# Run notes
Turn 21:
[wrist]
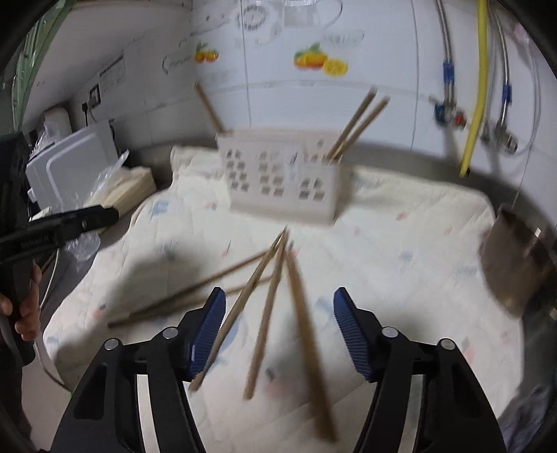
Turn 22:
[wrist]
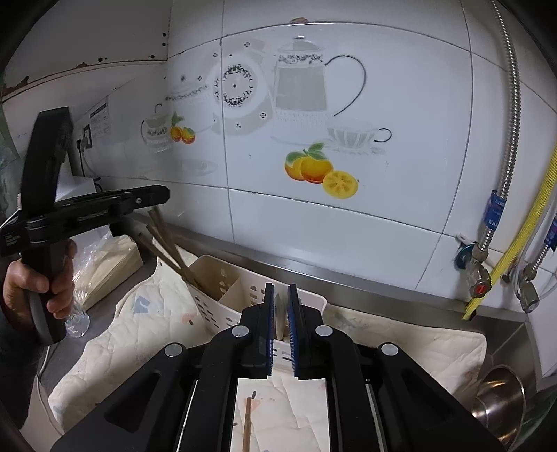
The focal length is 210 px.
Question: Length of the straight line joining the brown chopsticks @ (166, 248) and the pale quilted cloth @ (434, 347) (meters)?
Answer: That's roughly 0.450m.

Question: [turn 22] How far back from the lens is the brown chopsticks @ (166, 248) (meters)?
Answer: Its depth is about 0.238m.

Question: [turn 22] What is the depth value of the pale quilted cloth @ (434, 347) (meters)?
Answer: Its depth is about 0.264m.

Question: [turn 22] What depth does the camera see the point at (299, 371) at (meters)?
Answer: Looks like 0.063m.

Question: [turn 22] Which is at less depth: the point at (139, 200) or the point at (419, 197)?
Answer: It looks like the point at (139, 200) is nearer.

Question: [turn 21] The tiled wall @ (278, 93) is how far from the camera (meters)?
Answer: About 0.350m.

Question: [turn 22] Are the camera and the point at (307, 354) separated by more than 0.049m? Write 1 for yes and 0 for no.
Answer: 1

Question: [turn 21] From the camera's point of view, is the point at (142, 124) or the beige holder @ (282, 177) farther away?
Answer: The point at (142, 124) is the more distant one.

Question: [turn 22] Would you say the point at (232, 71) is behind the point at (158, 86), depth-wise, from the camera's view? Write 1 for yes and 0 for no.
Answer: 0

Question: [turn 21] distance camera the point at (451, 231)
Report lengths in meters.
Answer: 0.303m, roughly.

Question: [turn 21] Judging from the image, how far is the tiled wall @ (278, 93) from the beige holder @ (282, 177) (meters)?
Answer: Somewhere around 0.196m.

